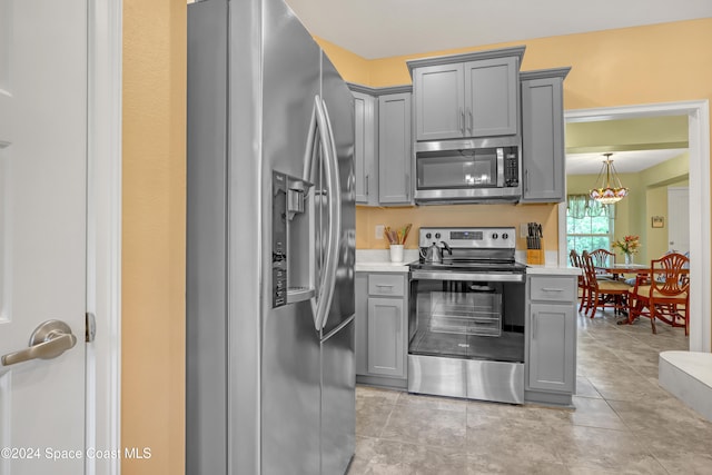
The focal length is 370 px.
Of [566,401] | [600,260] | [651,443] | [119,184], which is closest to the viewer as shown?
[119,184]

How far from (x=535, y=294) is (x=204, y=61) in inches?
97.6

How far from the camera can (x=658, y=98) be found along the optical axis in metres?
3.10

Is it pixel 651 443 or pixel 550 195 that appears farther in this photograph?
pixel 550 195

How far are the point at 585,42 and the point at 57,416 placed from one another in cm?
411

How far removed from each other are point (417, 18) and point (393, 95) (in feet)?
2.05

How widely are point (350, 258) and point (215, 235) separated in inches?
33.1

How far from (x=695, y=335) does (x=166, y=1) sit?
416 centimetres

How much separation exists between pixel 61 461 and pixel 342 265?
1074 millimetres

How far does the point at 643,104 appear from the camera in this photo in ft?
10.2

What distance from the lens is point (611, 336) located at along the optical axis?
179 inches

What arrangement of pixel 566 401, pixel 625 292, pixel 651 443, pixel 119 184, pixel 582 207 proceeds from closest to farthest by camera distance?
pixel 119 184 < pixel 651 443 < pixel 566 401 < pixel 625 292 < pixel 582 207

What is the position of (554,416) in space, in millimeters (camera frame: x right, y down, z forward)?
(1323, 1193, 2490)

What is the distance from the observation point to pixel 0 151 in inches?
27.4

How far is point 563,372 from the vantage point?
258cm

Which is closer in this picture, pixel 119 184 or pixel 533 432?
pixel 119 184

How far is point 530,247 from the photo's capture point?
3131 mm

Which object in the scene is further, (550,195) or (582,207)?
(582,207)

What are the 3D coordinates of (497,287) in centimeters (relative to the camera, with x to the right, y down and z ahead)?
(102, 36, 270)

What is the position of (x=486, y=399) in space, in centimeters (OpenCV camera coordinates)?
(94, 117, 270)

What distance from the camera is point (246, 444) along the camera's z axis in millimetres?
1057

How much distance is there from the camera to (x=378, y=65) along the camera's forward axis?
12.1ft

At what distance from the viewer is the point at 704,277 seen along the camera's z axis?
3049 mm
